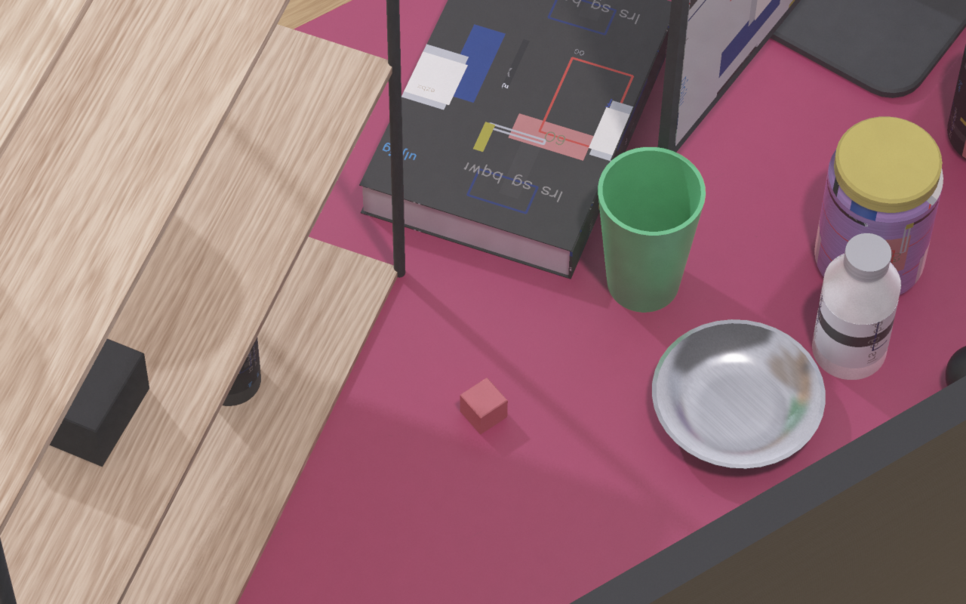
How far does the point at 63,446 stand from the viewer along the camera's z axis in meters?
1.83

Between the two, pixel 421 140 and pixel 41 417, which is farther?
pixel 421 140

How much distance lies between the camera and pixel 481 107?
7.320ft

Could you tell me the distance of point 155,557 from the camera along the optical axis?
81.40 inches

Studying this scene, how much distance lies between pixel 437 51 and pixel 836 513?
807mm

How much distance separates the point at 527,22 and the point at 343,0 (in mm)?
1170

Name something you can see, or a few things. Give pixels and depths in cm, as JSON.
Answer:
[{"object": "cube", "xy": [483, 405], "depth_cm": 211.3}, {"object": "bottle", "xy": [856, 309], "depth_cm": 208.3}]

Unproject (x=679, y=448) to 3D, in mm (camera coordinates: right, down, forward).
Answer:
(132, 98, 2123)

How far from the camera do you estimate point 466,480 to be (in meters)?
2.11

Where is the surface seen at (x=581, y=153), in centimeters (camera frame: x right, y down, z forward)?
(6.9, -10.3, 221.0)

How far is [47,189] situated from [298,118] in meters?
0.34

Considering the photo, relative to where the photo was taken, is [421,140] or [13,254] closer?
[13,254]

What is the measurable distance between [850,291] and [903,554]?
47.3cm

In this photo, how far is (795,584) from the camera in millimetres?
1570

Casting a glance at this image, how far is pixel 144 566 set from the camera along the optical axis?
6.771ft

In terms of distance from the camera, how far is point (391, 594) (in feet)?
6.76

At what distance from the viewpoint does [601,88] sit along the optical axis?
224.1 cm

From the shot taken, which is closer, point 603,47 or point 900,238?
point 900,238
